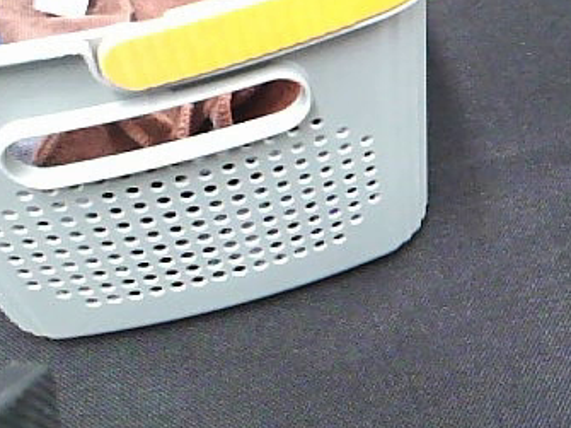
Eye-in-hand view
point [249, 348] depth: 42.3 centimeters.
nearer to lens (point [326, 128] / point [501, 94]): Point [326, 128].
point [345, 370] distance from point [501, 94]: 21.0 centimeters.
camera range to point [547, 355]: 39.2 centimeters.
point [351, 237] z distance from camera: 41.6 centimeters.
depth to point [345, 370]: 40.6 centimeters.
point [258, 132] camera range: 34.4 centimeters.
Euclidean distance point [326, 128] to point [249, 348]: 12.8 centimeters.
